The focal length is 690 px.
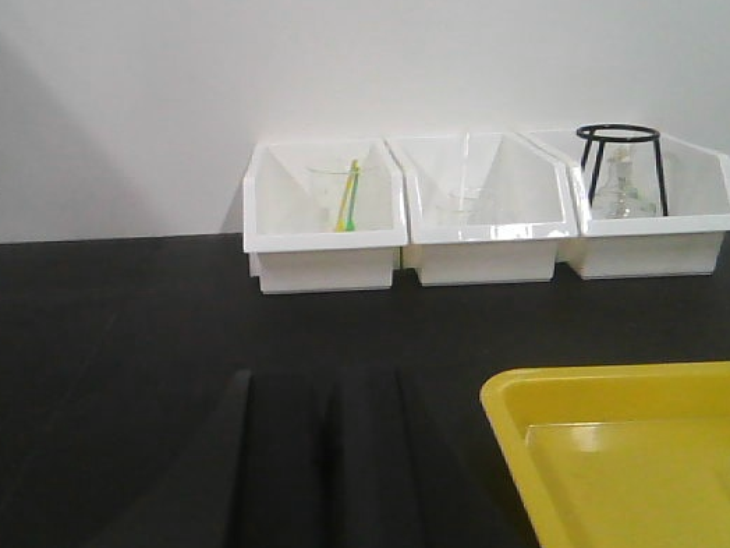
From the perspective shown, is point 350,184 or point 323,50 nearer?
point 350,184

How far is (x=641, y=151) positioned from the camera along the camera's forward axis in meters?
0.743

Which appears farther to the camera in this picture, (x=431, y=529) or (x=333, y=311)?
(x=333, y=311)

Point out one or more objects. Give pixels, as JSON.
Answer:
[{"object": "beaker", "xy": [340, 195]}]

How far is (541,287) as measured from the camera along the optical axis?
2.254ft

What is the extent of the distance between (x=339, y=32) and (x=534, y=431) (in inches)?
20.91

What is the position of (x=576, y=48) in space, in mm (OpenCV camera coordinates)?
(250, -269, 832)

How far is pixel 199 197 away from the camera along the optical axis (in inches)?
33.74

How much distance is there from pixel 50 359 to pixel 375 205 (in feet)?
1.140

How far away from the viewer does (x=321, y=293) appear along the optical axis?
0.682m

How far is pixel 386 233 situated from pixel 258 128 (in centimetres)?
27.4

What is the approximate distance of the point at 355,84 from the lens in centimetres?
82.3

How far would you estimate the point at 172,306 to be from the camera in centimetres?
66.1

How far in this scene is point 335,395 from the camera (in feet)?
0.344

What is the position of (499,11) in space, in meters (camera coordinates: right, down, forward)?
(0.156, -0.306, 0.808)

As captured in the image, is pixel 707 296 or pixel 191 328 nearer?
pixel 191 328

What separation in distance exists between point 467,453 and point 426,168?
19.13 inches

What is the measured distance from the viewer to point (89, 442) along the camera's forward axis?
45.7 centimetres
